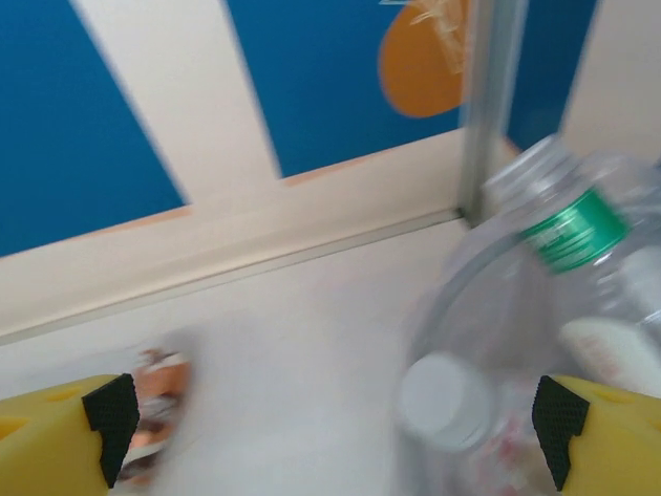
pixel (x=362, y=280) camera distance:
56.8 cm
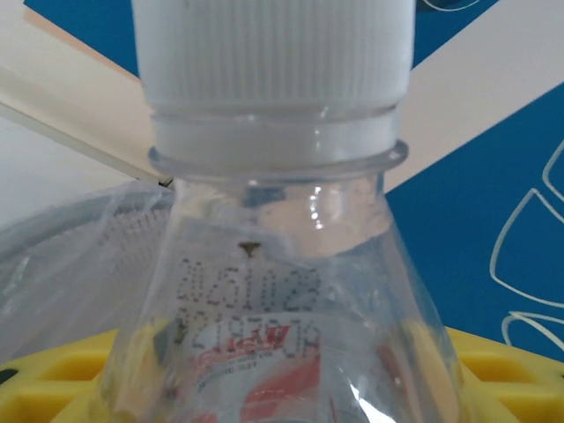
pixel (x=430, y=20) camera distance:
34.0 cm
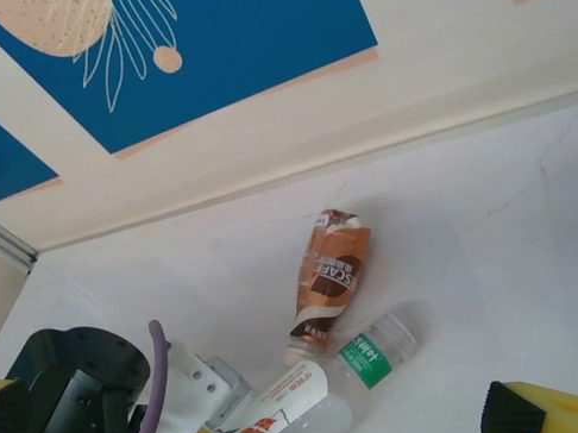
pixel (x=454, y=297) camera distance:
43.2 cm
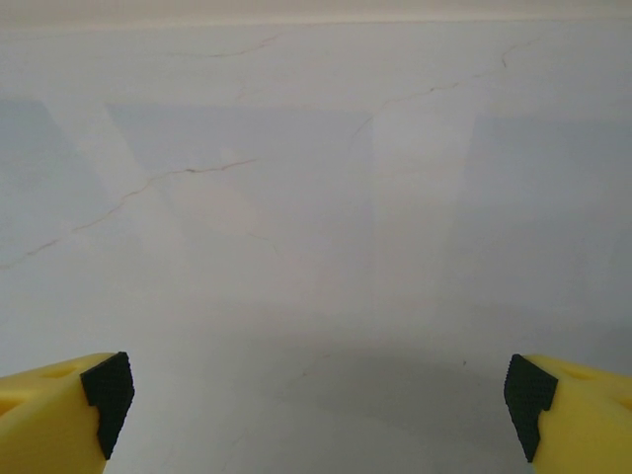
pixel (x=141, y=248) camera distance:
22.1 cm
